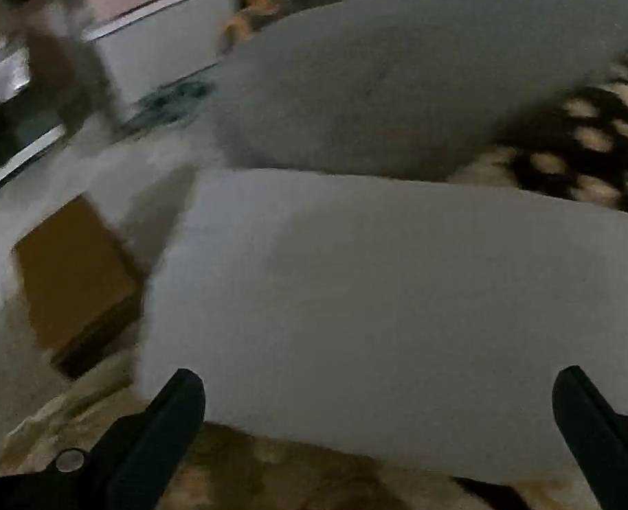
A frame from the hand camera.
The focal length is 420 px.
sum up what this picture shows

a dim, slightly blurry view from a gripper of a flat pale object on patterned fabric, with a grey cushiony shape behind it and a brown box off to the side.

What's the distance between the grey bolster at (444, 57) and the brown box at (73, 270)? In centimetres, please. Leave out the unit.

57.5

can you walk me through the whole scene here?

a big plain white or pale grey flat surface fills the middle, with a rounded grey cushiony shape behind it and patterned fabric around it. a brown boxy object sits on the floor to the left, and some blurry clutter is further back. two dark gripper fingers poke in at the bottom corners, and the room looks dim.

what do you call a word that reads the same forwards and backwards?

a palindrome

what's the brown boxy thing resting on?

the pale floor

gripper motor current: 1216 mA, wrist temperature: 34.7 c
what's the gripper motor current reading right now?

1216 mA

